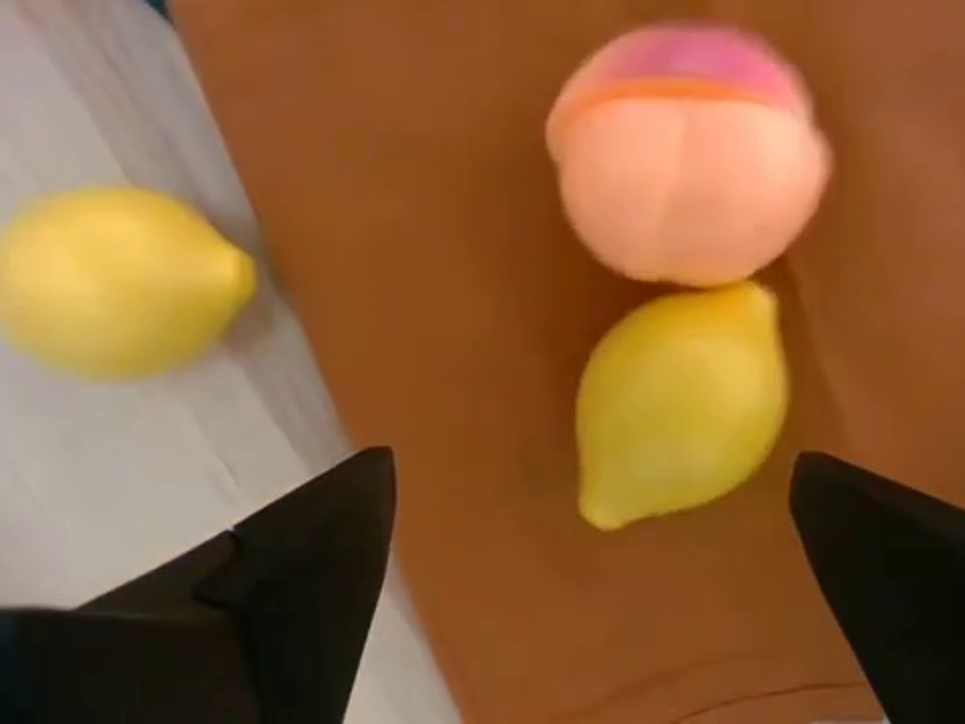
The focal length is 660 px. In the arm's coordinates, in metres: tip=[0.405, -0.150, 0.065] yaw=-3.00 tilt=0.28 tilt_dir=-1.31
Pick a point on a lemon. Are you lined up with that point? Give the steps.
Lemon: at (678, 405)
Where the gripper would land: (577, 436)
Error right in the image ≈ 0.019 m
Error up in the image ≈ 0.008 m
Image right, in the arm's axes = (cos(yaw), sin(yaw)) = (cos(-3.00), sin(-3.00)) = (-0.990, -0.141)
Image up, in the arm's axes = (-sin(yaw), cos(yaw)) = (0.141, -0.990)
Move = error right × image right + error up × image up = 0.019 × (-0.990, -0.141) + 0.008 × (0.141, -0.990) = (-0.018, -0.011) m
Target = tip + move = (0.405, -0.150) + (-0.018, -0.011) = (0.387, -0.161) m
Distance to move = √((-0.018)² + (-0.011)²) = 0.021 m
Lined up (within 0.02 m)? 0.021 ≥ 0.02, so no
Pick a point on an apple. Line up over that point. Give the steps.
Apple: at (692, 153)
Where the gripper would land: (577, 436)
Error right in the image ≈ 0.019 m
Error up in the image ≈ 0.056 m
Image right, in the arm's axes = (cos(yaw), sin(yaw)) = (cos(-3.00), sin(-3.00)) = (-0.990, -0.141)
Image up, in the arm's axes = (-sin(yaw), cos(yaw)) = (0.141, -0.990)
Move = error right × image right + error up × image up = 0.019 × (-0.990, -0.141) + 0.056 × (0.141, -0.990) = (-0.011, -0.058) m
Target = tip + move = (0.405, -0.150) + (-0.011, -0.058) = (0.394, -0.208) m
Distance to move = √((-0.011)² + (-0.058)²) = 0.059 m
Already lined up (within 0.02 m)? 0.059 ≥ 0.02, so no
